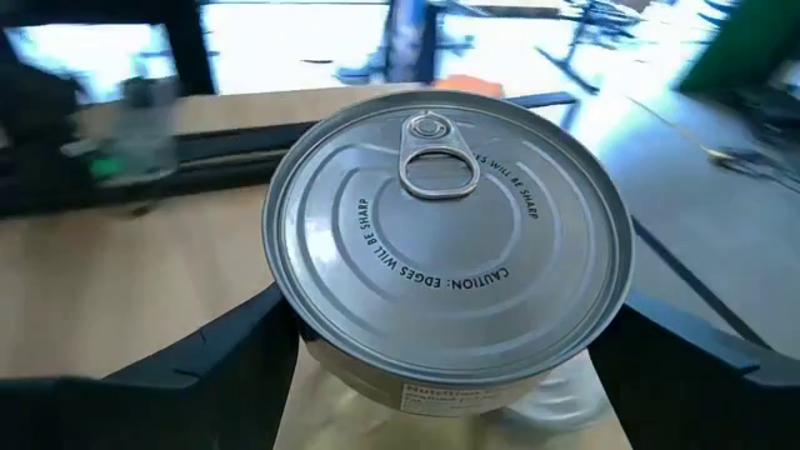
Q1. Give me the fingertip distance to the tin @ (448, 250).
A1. 2.6 centimeters

